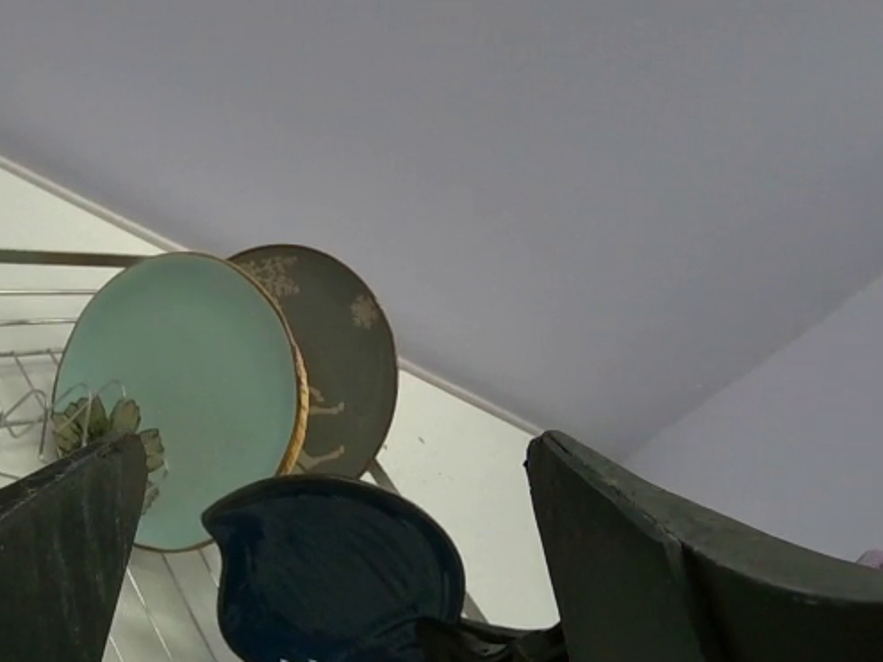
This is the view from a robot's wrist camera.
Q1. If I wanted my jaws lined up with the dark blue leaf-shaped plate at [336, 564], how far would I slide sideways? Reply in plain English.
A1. Taken left-right from the claw, the dark blue leaf-shaped plate at [336, 564] is located 0.011 m left.

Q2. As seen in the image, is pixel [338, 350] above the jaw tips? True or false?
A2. True.

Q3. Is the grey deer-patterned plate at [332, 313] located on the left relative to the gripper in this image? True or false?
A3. true

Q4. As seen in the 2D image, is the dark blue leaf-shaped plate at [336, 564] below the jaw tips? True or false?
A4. True.

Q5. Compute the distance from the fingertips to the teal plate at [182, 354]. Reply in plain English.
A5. The gap from the gripper tips to the teal plate at [182, 354] is around 0.340 m.

